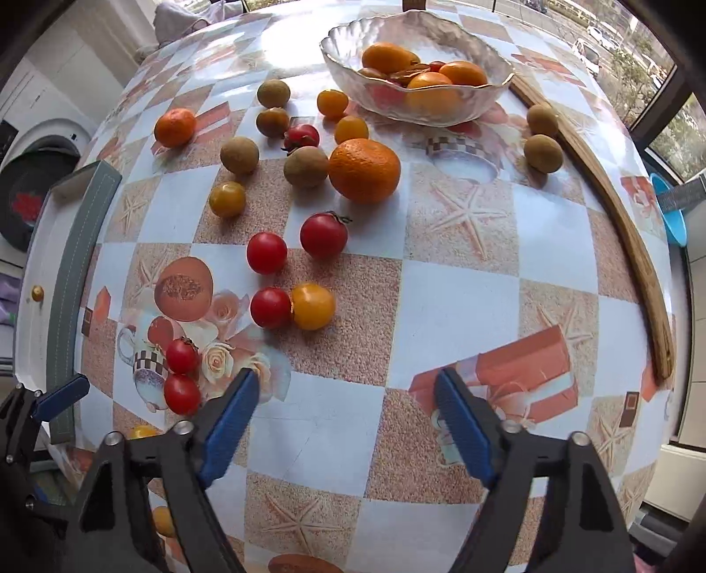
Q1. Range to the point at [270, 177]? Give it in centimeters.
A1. 15.7

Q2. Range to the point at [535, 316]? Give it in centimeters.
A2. 12.1

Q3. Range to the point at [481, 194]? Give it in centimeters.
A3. 13.7

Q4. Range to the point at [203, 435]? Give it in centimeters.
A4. 6.9

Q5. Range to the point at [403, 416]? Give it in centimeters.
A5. 12.2

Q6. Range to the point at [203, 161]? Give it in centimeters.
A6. 17.0

